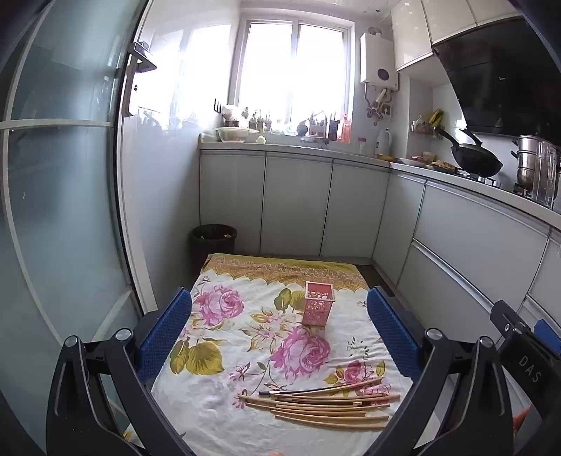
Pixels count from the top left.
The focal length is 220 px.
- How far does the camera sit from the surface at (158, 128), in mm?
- Approximately 643 mm.
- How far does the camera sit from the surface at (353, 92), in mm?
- Approximately 1547 mm.
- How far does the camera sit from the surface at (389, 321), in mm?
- Approximately 85 mm.
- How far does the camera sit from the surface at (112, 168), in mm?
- Approximately 322 mm.
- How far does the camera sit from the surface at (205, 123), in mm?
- Approximately 1197 mm.
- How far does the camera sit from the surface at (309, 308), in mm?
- Approximately 535 mm.
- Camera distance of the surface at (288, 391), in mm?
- Approximately 354 mm.
